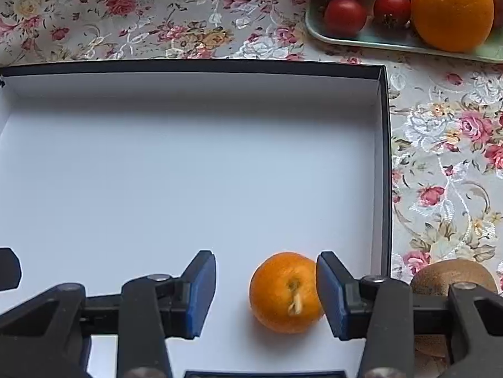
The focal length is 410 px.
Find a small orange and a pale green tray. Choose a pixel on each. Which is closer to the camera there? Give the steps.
Small orange: pixel (285, 292), depth ≈ 19.2 cm
Pale green tray: pixel (499, 49), depth ≈ 29.8 cm
Comparison: 19.2 < 29.8
Answer: small orange
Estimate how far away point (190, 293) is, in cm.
9.8
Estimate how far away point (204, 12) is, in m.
0.363
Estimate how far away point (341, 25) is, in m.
0.306
